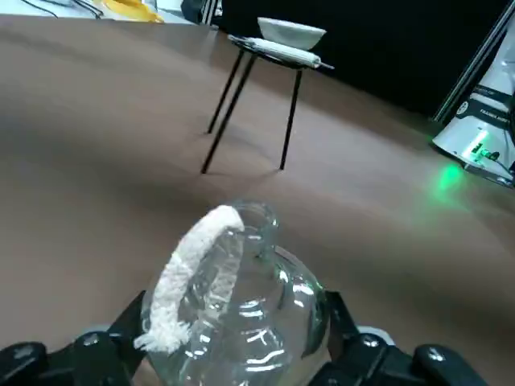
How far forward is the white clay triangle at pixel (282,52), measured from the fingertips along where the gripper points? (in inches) About 5.9 in
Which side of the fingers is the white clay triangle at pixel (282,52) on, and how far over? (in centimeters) Right by 2.8 cm
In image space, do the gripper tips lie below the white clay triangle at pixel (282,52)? Yes
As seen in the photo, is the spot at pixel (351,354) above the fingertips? No
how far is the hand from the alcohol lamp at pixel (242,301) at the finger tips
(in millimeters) About 36 mm
